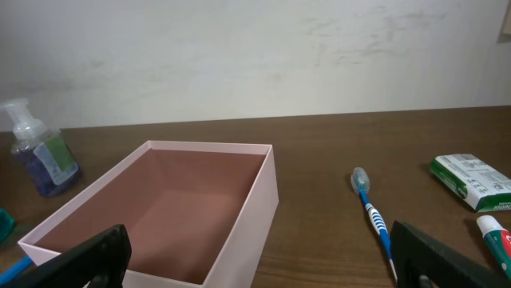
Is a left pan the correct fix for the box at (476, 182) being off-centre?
no
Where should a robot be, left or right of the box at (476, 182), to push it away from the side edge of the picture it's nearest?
right
